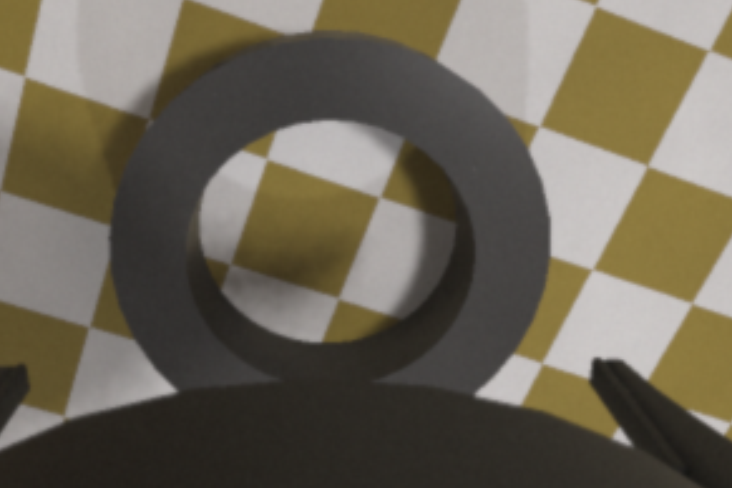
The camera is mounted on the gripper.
Q1. How far is the roll of tape at 310,89 beyond where the jaws currently end, along the gripper axis? In cm, please. Roughly is fine. Don't use digits.
A1. Six centimetres.

Q2. In the wrist-mounted camera's picture, how far above or below the tool's aim does point 257,152 appear? In cm, please. Roughly is fine. Don't use digits.
A2. Two centimetres up.

Q3. Horizontally speaking, is point 257,152 right of the tool tip? Write 1 for yes and 0 for no.
A3. 0

Q4. Along the approach direction, how far must the gripper still advance to reach point 257,152? In cm, please. Roughly is fine. Don't use digits.
A4. Eight centimetres.

